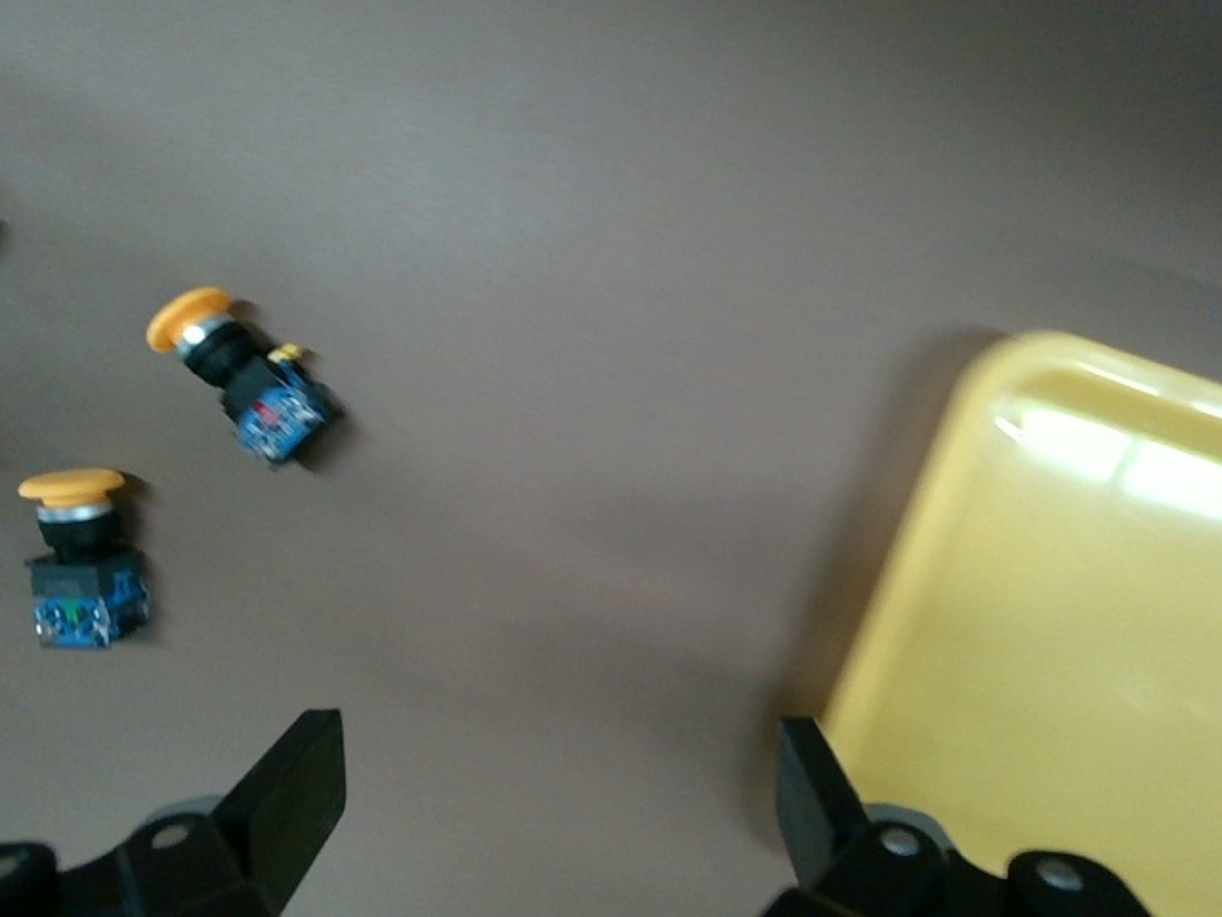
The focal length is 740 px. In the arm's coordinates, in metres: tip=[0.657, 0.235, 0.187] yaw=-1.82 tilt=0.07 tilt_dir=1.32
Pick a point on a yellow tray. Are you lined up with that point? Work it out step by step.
Yellow tray: pixel (1028, 696)
Spot straight below the gripper: (614, 544)
Error right in the picture ≈ 0.193 m
Error up in the picture ≈ -0.072 m
Picture right, in the arm's axes = (cos(yaw), sin(yaw)) = (cos(-1.82), sin(-1.82)) = (-0.247, -0.969)
Picture up, in the arm's axes = (-sin(yaw), cos(yaw)) = (0.969, -0.247)
Move = error right × picture right + error up × picture up = 0.193 × (-0.247, -0.969) + (-0.072) × (0.969, -0.247) = (-0.117, -0.169) m
New position = tip + move = (0.657, 0.235) + (-0.117, -0.169) = (0.540, 0.066) m
Distance to move = √((-0.117)² + (-0.169)²) = 0.206 m
Lined up (within 0.02 m)? 0.206 ≥ 0.02, so no
